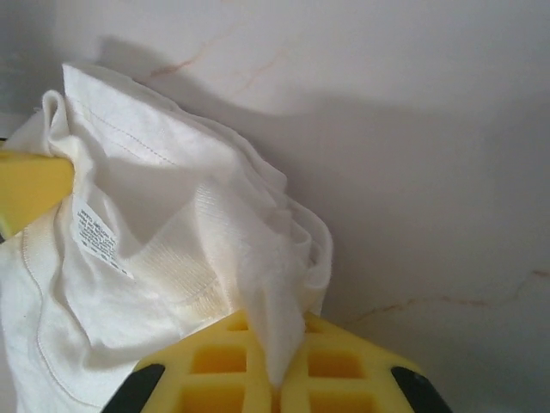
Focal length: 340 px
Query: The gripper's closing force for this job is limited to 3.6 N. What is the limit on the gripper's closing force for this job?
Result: The closing force is limited to 3.6 N.
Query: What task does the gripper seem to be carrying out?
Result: It seems to be gripping and handling a piece of white cloth, perhaps to fold or move it.
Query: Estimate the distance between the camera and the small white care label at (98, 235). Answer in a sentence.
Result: I'd estimate 0.131 m.
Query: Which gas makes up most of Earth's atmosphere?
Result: Nitrogen makes up most of Earth's atmosphere.
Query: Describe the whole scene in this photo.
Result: A crumpled piece of white fabric with stitched seams and a small printed tag lies on a pale surface with faint reddish-brown veins. Yellow gripper fingers at the bottom edge are closed around part of the fabric, and another yellow piece shows at the left edge.
